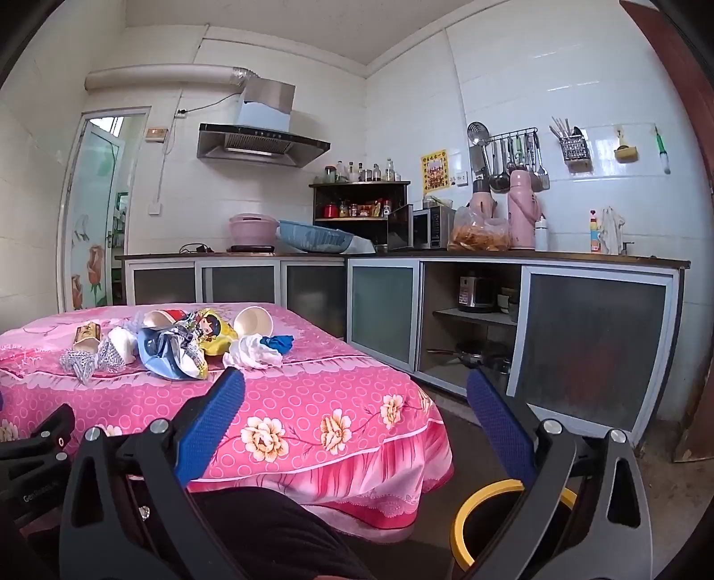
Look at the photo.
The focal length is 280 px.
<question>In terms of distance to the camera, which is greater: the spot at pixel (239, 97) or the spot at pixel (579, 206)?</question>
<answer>The spot at pixel (239, 97).</answer>
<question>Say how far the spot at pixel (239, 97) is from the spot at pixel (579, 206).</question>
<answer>255.8 centimeters.</answer>
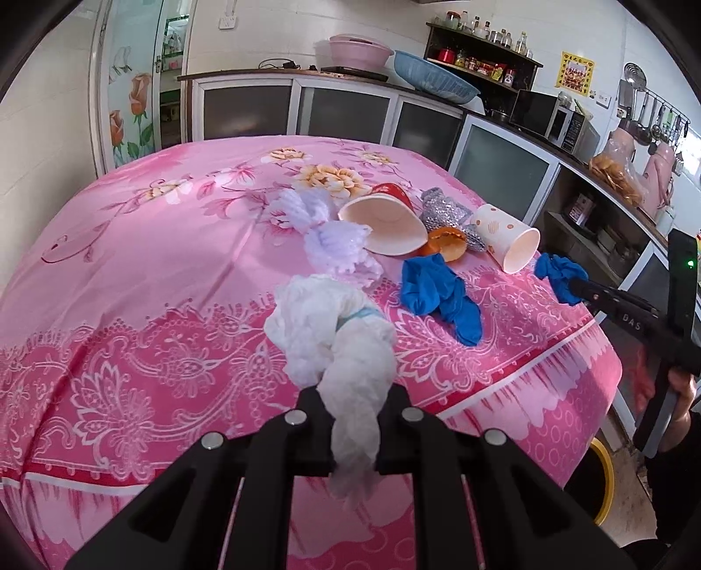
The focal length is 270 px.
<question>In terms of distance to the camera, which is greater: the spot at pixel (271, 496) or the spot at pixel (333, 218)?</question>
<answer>The spot at pixel (333, 218).</answer>
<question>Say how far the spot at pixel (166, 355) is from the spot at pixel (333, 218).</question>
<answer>19.0 centimeters.</answer>
